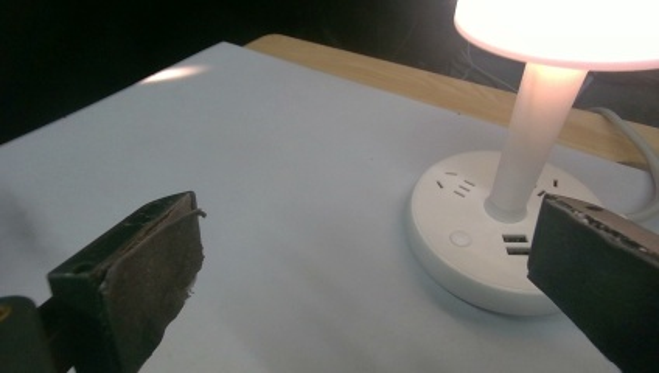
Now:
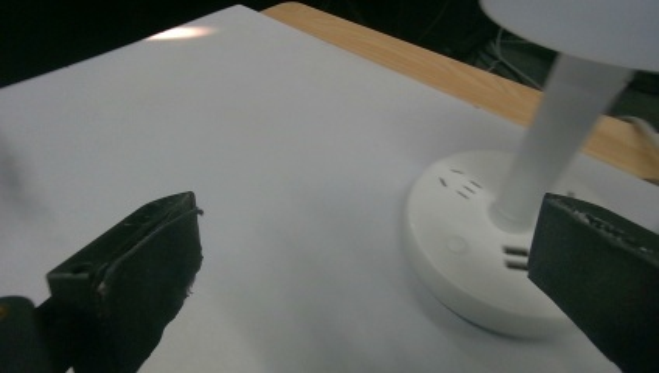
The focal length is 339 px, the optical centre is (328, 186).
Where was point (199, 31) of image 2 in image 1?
[188, 71]
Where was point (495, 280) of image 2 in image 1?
[499, 267]
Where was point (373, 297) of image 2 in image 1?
[390, 298]
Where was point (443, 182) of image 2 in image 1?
[440, 184]
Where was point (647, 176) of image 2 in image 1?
[620, 159]
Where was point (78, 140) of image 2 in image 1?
[86, 185]
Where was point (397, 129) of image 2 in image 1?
[388, 142]
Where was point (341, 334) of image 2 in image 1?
[364, 336]
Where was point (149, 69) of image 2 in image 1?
[145, 110]
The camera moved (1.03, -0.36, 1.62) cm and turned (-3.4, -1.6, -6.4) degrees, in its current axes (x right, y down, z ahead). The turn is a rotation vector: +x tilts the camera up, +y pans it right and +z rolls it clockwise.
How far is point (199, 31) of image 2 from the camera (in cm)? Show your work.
Match in image 1: (188, 71)
Lens distortion: small
Without the rotation = (188, 71) rotated by (3.4, 1.6, 6.4) degrees = (211, 35)
Shift in x = 211 - 199 = 12 px
Pixels from centre = 211 - 328 = -117 px
Depth = (focal length * move right - pixels from centre * move ahead) / shift = (339 * 1.03 - (-117) * 1.62) / 12 = (349.17 - (-189.54)) / 12 = 538.71 / 12 = 44.9 cm
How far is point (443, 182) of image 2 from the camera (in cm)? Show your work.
Match in image 1: (440, 184)
Lens distortion: small
Without the rotation = (440, 184) rotated by (3.4, 1.6, 6.4) degrees = (451, 177)
Shift in x = 451 - 443 = 8 px, too small to triangulate
Depth: about 21.3 cm
